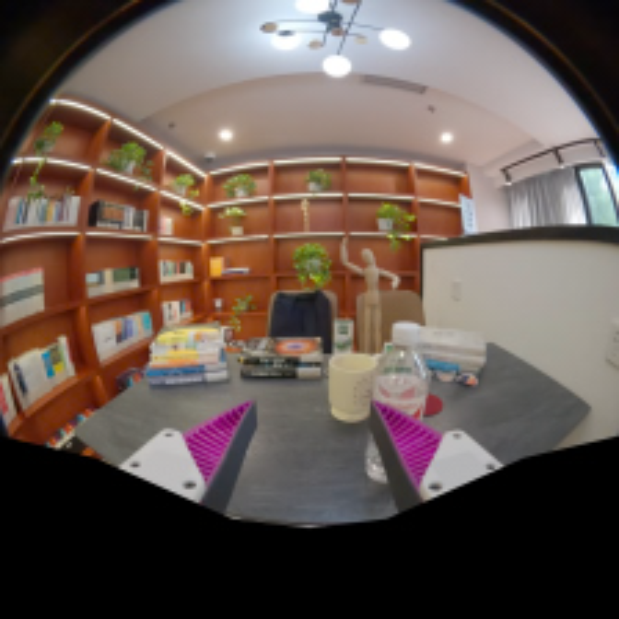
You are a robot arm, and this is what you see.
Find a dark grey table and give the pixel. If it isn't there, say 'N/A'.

(277, 457)

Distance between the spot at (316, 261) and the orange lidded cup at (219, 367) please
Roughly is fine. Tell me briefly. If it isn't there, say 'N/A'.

N/A

